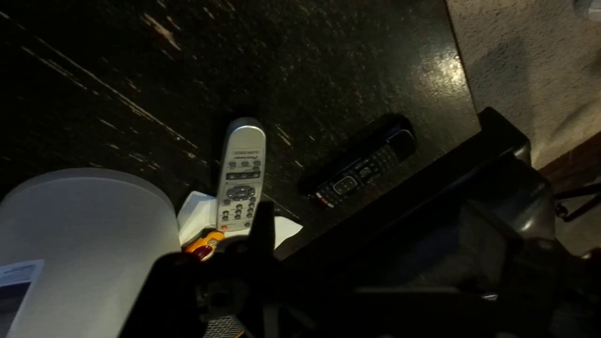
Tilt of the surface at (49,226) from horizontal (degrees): 82 degrees
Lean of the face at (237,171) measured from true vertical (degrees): 88 degrees
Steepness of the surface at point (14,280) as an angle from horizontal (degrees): 82 degrees
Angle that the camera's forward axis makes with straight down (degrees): 48 degrees
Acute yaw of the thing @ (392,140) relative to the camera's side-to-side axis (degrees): 35 degrees
